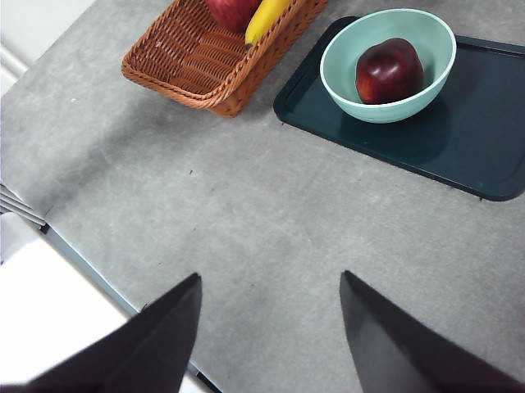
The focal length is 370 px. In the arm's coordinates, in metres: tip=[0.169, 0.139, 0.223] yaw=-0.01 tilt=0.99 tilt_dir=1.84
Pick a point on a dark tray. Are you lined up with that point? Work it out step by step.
Dark tray: pixel (476, 123)
Where the gripper would land, going straight down: (368, 367)
Offset right in the image: about 0.125 m
Offset up in the image: about 0.200 m
Image right, in the arm's axes = (cos(yaw), sin(yaw)) = (cos(-0.01), sin(-0.01)) = (1.000, -0.010)
Image up, in the arm's axes = (-sin(yaw), cos(yaw)) = (0.010, 1.000)
Move = offset right * image right + offset up * image up = 0.125 * (1.000, -0.010) + 0.200 * (0.010, 1.000) = (0.127, 0.199) m
Target = tip + move = (0.169, 0.139) + (0.127, 0.199) = (0.296, 0.338) m
Distance to move = sqrt(0.127^2 + 0.199^2) = 0.236 m
Lined up (within 0.02 m)? 0.236 >= 0.02, so no
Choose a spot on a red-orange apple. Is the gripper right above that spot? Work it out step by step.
Red-orange apple: pixel (231, 12)
Where the gripper would land, going straight down: (368, 367)
Offset right in the image: about -0.108 m
Offset up in the image: about 0.415 m
Image right, in the arm's axes = (cos(yaw), sin(yaw)) = (cos(-0.01), sin(-0.01)) = (1.000, -0.010)
Image up, in the arm's axes = (-sin(yaw), cos(yaw)) = (0.010, 1.000)
Move = offset right * image right + offset up * image up = -0.108 * (1.000, -0.010) + 0.415 * (0.010, 1.000) = (-0.104, 0.416) m
Target = tip + move = (0.169, 0.139) + (-0.104, 0.416) = (0.065, 0.555) m
Distance to move = sqrt((-0.104)^2 + 0.416^2) = 0.429 m
Lined up (within 0.02 m)? 0.429 >= 0.02, so no
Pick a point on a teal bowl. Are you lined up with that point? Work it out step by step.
Teal bowl: pixel (426, 37)
Where the gripper would land, going straight down: (368, 367)
Offset right in the image: about 0.100 m
Offset up in the image: about 0.278 m
Image right, in the arm's axes = (cos(yaw), sin(yaw)) = (cos(-0.01), sin(-0.01)) = (1.000, -0.010)
Image up, in the arm's axes = (-sin(yaw), cos(yaw)) = (0.010, 1.000)
Move = offset right * image right + offset up * image up = 0.100 * (1.000, -0.010) + 0.278 * (0.010, 1.000) = (0.103, 0.277) m
Target = tip + move = (0.169, 0.139) + (0.103, 0.277) = (0.272, 0.416) m
Distance to move = sqrt(0.103^2 + 0.277^2) = 0.296 m
Lined up (within 0.02 m)? 0.296 >= 0.02, so no
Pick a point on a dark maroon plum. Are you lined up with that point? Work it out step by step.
Dark maroon plum: pixel (390, 71)
Where the gripper would land, going straight down: (368, 367)
Offset right in the image: about 0.061 m
Offset up in the image: about 0.238 m
Image right, in the arm's axes = (cos(yaw), sin(yaw)) = (cos(-0.01), sin(-0.01)) = (1.000, -0.010)
Image up, in the arm's axes = (-sin(yaw), cos(yaw)) = (0.010, 1.000)
Move = offset right * image right + offset up * image up = 0.061 * (1.000, -0.010) + 0.238 * (0.010, 1.000) = (0.063, 0.237) m
Target = tip + move = (0.169, 0.139) + (0.063, 0.237) = (0.232, 0.376) m
Distance to move = sqrt(0.063^2 + 0.237^2) = 0.245 m
Lined up (within 0.02 m)? 0.245 >= 0.02, so no
